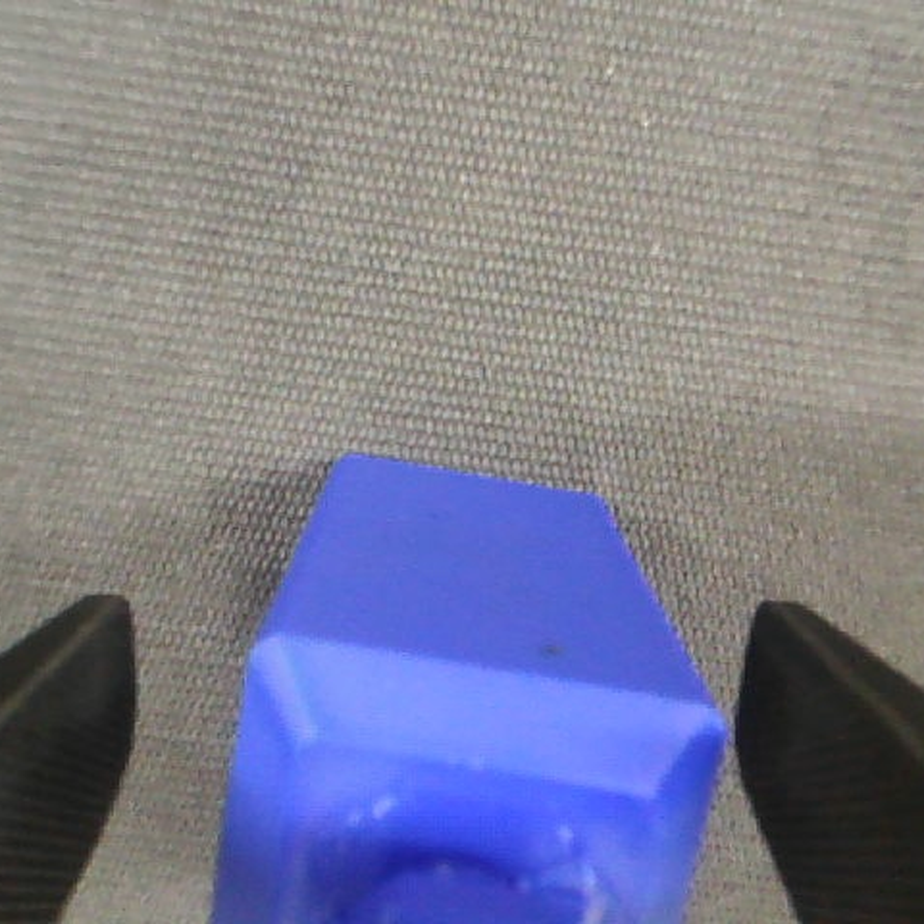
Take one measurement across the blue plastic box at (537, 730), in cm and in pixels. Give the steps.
Physical size ≈ 4.6 cm
Endpoints: (247, 682), (718, 760)
Apparent size = √((718 - 247)² + (760 - 682)²) = 477 px
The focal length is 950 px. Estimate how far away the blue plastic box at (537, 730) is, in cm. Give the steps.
Depth = focal length · physical size / apparent size = 950 · 4.6 / 477 = 9.2 cm
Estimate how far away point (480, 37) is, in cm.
14.8
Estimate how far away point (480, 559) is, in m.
0.119
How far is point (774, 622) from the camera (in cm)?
11.4
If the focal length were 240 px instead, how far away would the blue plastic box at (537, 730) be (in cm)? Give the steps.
Depth = focal length · physical size / apparent size = 240 · 4.6 / 477 = 2.3 cm
